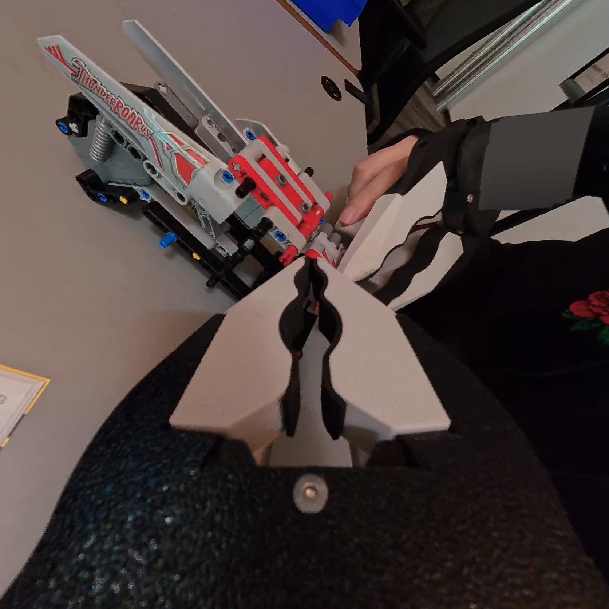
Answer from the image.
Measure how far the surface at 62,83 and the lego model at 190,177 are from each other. Looks like 13.2 cm.
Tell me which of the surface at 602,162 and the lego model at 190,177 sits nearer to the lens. That's the lego model at 190,177.
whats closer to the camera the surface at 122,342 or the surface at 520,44 Looks like the surface at 122,342.
